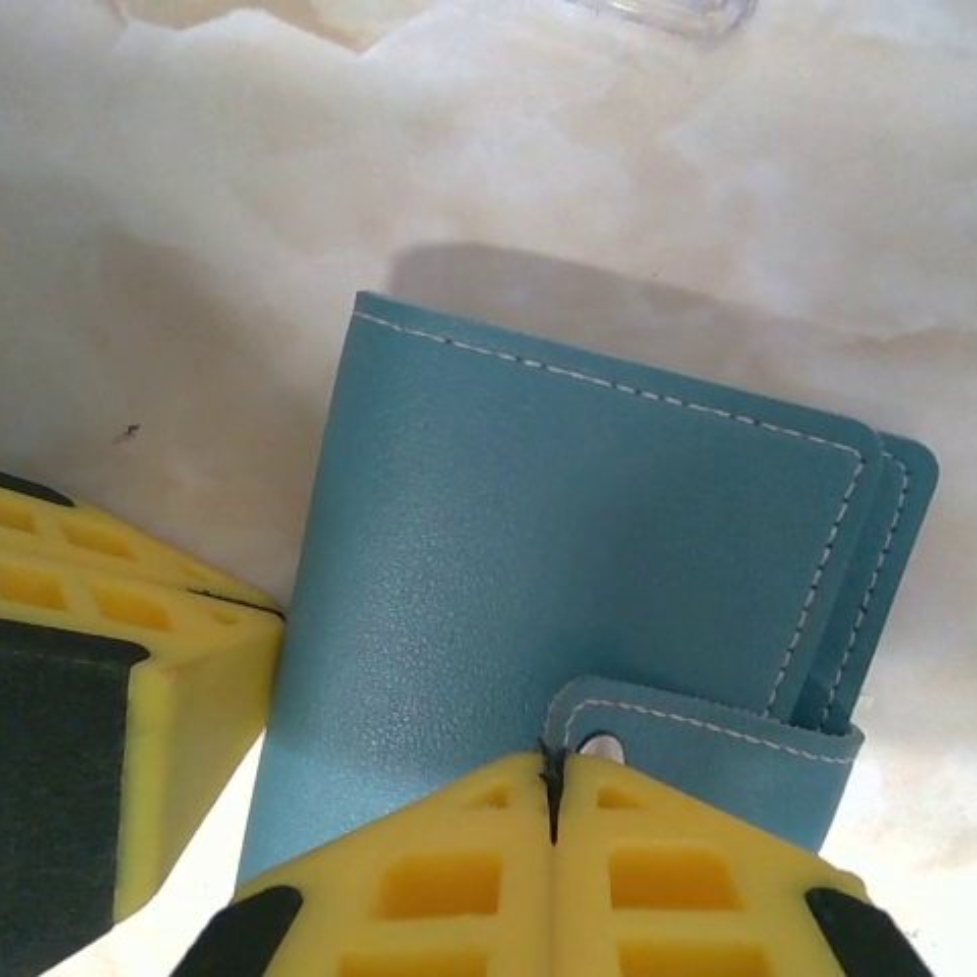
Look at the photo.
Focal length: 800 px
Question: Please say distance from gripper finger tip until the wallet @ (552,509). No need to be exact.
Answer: About 4 centimeters.

